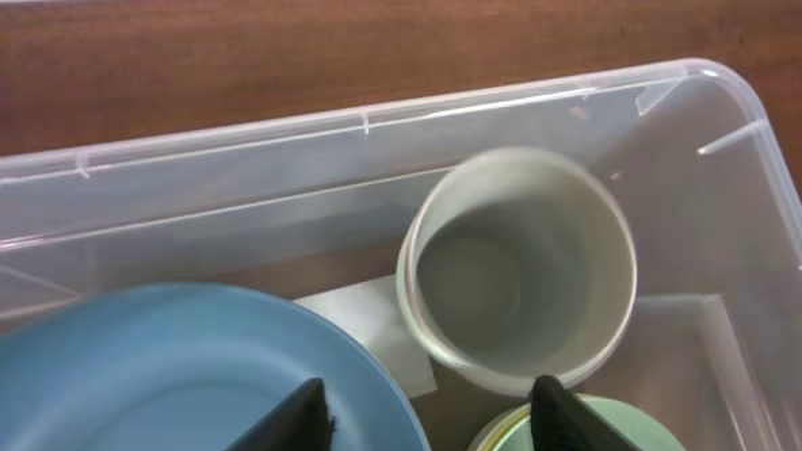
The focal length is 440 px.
how much to nudge the hand left or right for the pale cup at column 522, row 264
Roughly is fine.
54 mm to the right or so.

how far forward along the tool axis is the pale cup at column 522, row 264 relative to the finger tips
Roughly is fine.
Around 167 mm forward.

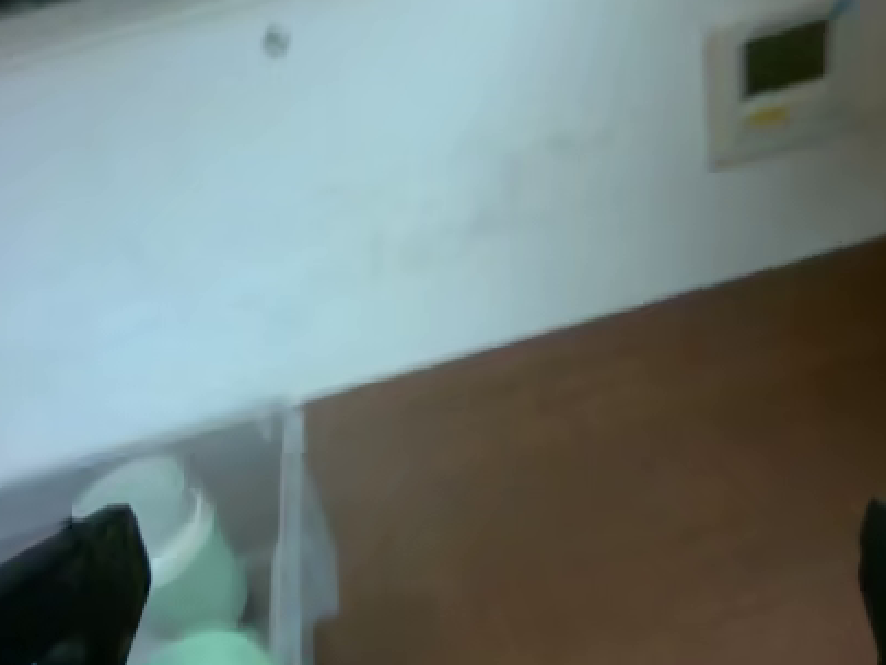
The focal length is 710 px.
how much to nudge the hand left or right for the container at column 294, row 528
Roughly is fine.
109 mm to the left or so.

how far forward along the tool axis is the container at column 294, row 528 relative to the finger tips
Roughly is fine.
Around 231 mm forward.

